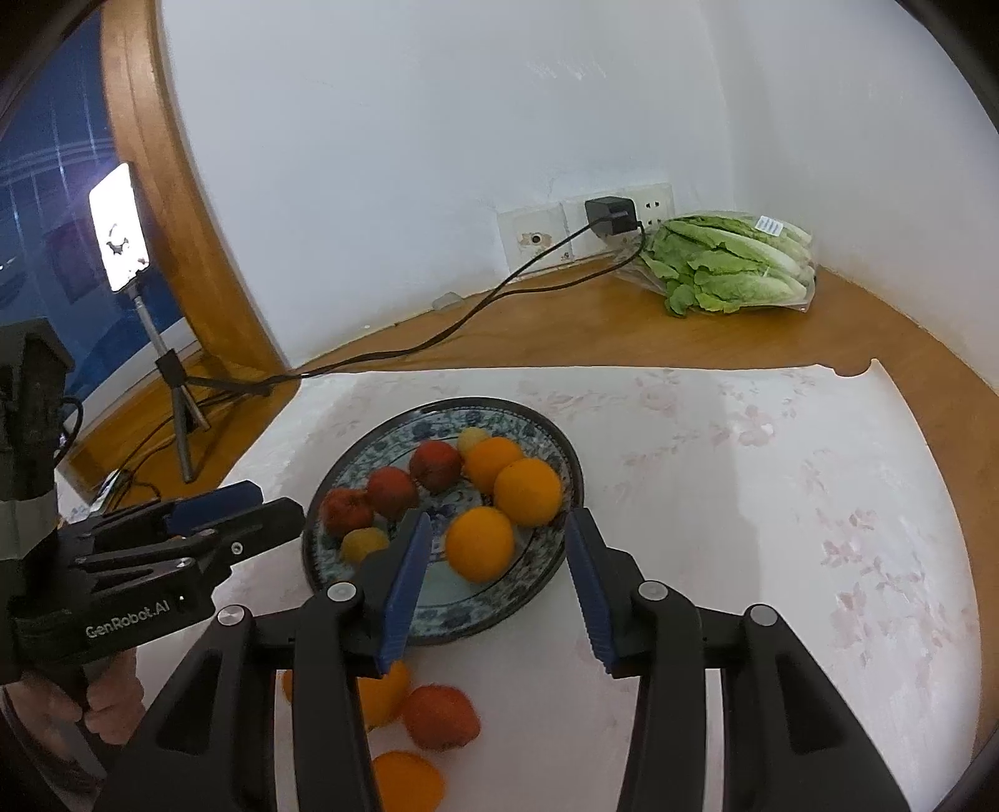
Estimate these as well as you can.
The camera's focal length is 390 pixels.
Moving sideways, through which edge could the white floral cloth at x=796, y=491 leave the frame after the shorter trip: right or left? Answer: right
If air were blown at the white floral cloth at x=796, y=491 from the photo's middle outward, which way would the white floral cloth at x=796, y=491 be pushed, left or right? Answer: right
